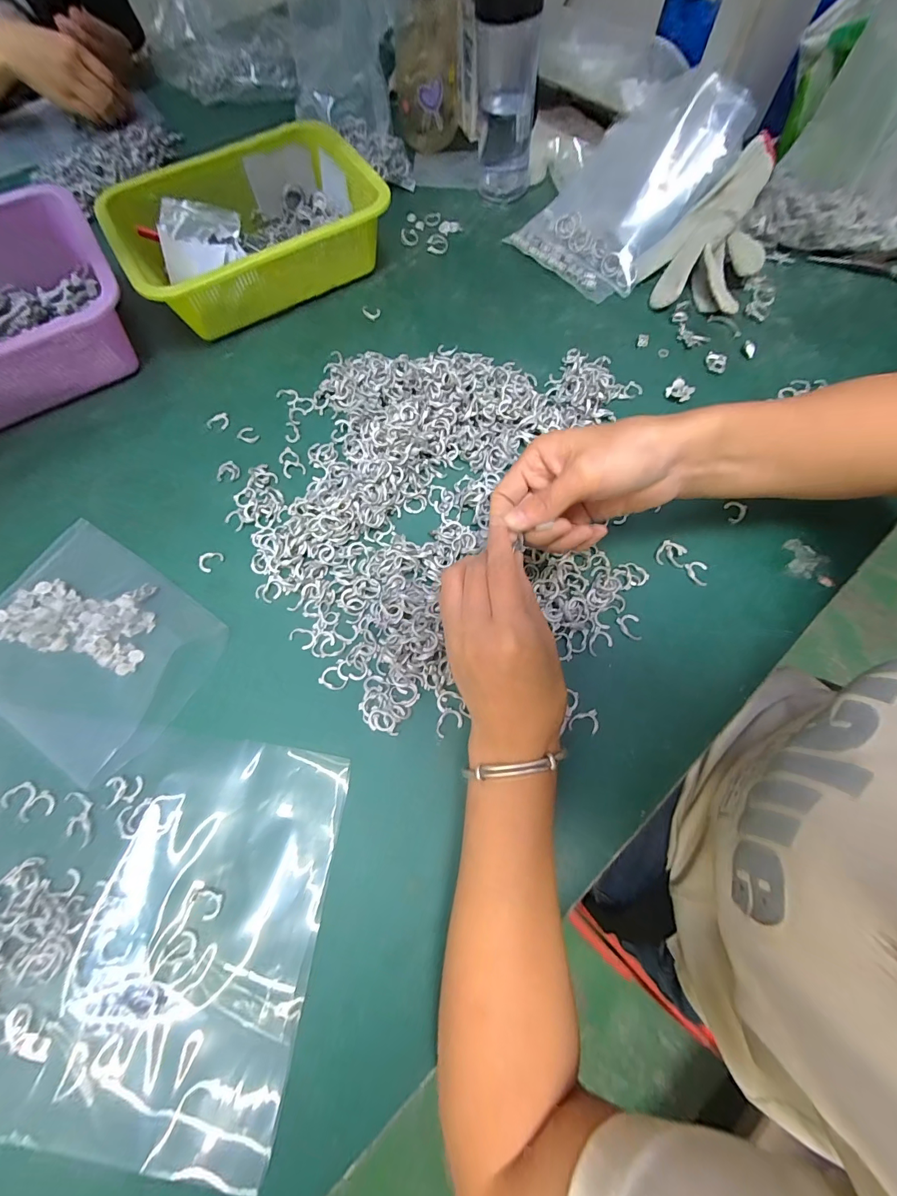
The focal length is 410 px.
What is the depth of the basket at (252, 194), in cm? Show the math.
Endpoints: (129, 284), (385, 181)
Physical span ≈ 30.1 cm
Span in pixels = √((385 − 129)² + (284 − 181)²) = 276 px
Distance from the camera = focal length × physical span ÷ span in pixels = 410 × 30.1 ÷ 276 = 44.7 cm
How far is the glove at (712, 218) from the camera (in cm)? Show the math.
Endpoints: (774, 167), (648, 301)
Physical span ≈ 19.8 cm
Span in pixels = √((774 − 648)² + (301 − 167)²) = 184 px
Distance from the camera = focal length × physical span ÷ span in pixels = 410 × 19.8 ÷ 184 = 44.1 cm
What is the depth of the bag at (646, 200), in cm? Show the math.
Endpoints: (739, 86), (561, 278)
Physical span ≈ 29.8 cm
Span in pixels = √((739 − 561)² + (278 − 86)²) = 262 px
Distance from the camera = focal length × physical span ÷ span in pixels = 410 × 29.8 ÷ 262 = 46.6 cm
